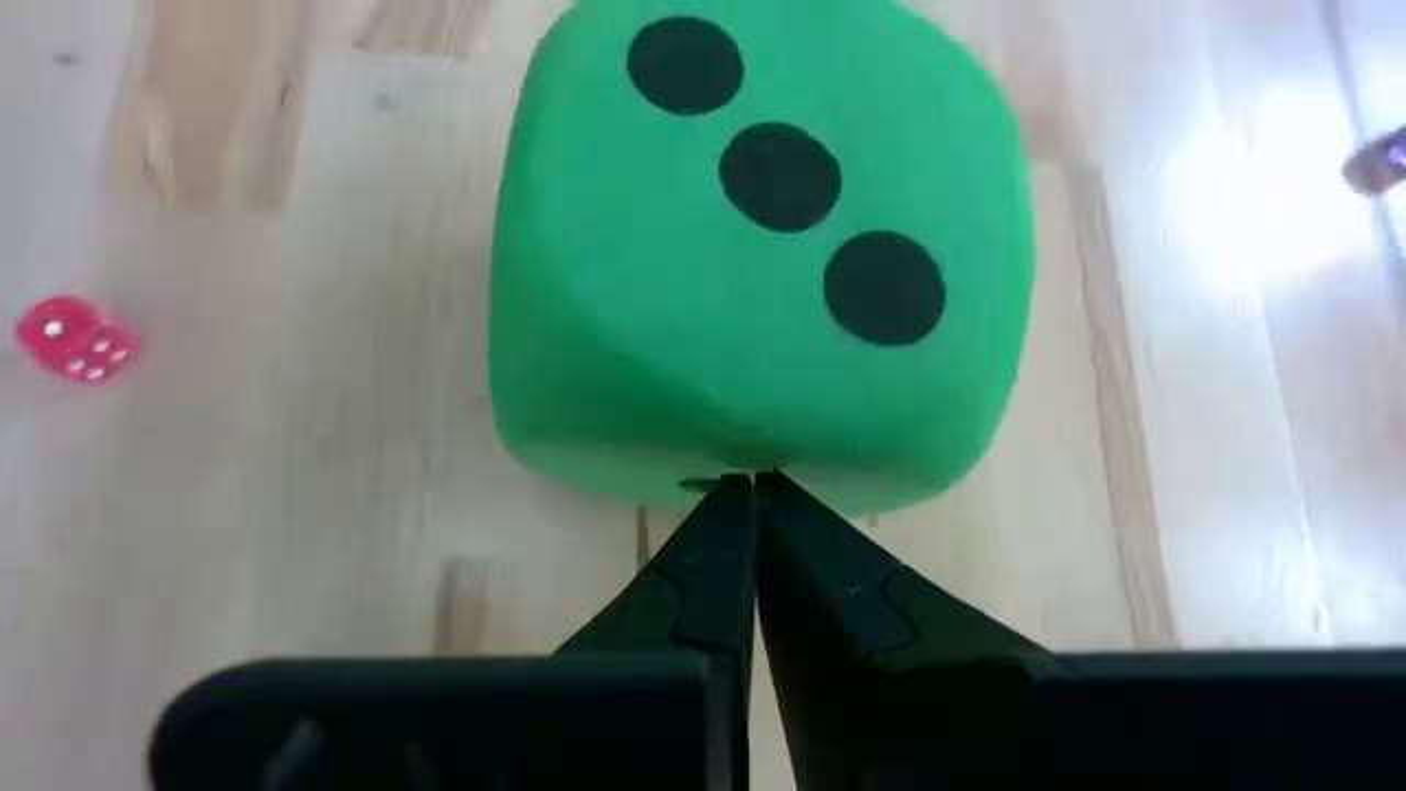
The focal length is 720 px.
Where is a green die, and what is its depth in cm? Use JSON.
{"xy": [763, 240], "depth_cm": 9.6}
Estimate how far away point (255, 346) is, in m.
0.162
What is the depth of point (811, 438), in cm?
9.6
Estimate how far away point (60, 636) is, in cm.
14.3
